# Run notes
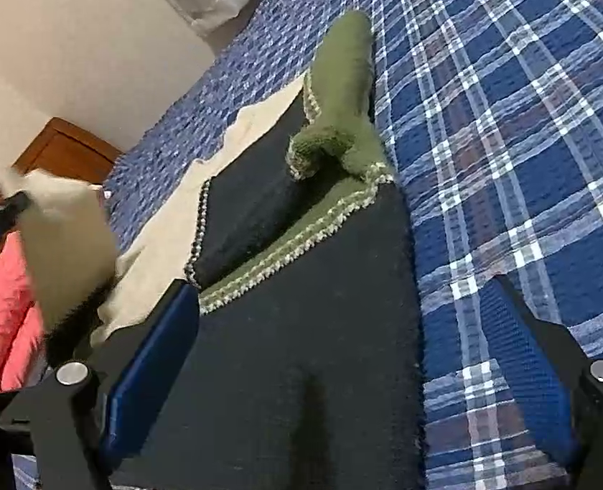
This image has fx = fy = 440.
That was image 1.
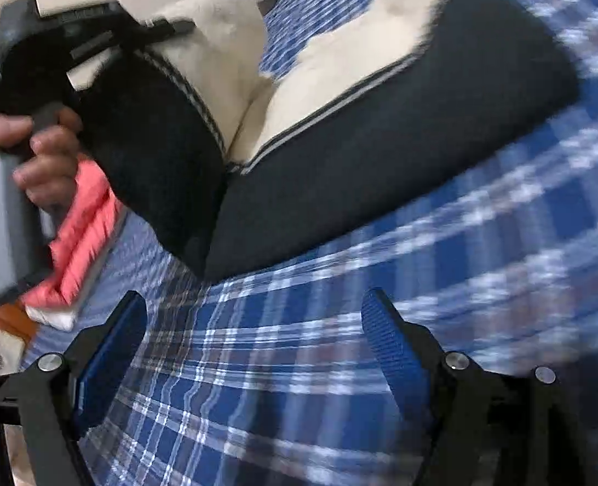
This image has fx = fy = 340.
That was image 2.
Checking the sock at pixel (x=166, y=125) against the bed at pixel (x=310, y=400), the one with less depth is the bed.
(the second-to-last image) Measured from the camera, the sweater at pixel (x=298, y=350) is 18.0 centimetres away.
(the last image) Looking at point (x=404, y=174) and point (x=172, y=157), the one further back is point (x=172, y=157).
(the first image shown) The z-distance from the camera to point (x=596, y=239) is 10.5 centimetres.
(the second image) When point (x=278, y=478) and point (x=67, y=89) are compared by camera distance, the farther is point (x=67, y=89).
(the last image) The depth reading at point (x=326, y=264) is 19.2 centimetres.
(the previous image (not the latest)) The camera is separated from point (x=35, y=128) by 151.1 centimetres.
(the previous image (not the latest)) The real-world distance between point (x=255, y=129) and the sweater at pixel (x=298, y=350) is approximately 26.5 centimetres.
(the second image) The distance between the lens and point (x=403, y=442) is 10.5 centimetres.
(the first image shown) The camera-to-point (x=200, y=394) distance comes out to 22.6 centimetres.
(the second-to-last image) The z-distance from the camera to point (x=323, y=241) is 20.9 centimetres.
